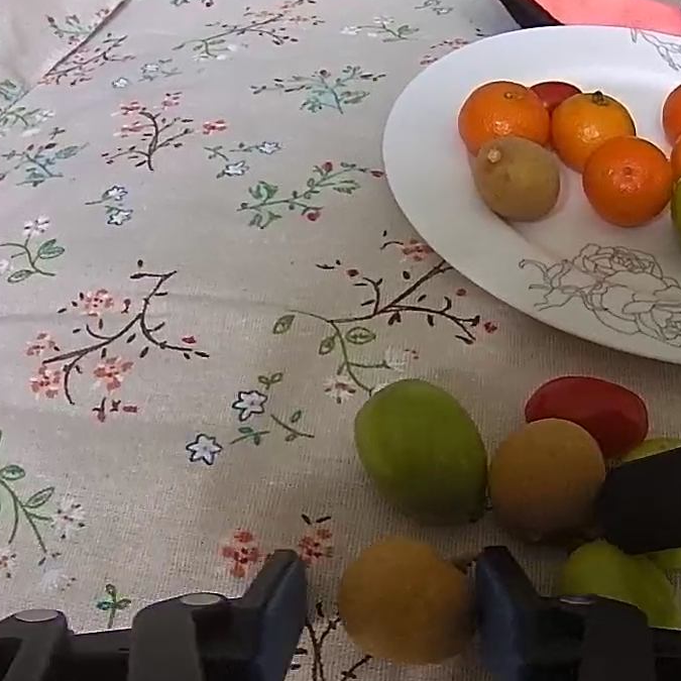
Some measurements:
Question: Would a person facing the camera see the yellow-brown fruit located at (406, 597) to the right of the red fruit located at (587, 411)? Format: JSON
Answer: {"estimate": "yes"}

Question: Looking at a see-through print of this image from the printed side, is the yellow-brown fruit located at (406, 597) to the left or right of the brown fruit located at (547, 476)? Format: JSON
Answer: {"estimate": "left"}

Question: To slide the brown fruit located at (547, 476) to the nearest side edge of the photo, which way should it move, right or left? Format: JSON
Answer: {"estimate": "right"}

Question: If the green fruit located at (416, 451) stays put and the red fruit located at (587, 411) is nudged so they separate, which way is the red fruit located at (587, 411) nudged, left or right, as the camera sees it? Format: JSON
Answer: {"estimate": "right"}

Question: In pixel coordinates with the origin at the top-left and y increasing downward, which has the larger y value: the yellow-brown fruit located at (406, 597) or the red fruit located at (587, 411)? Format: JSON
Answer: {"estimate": "the yellow-brown fruit"}

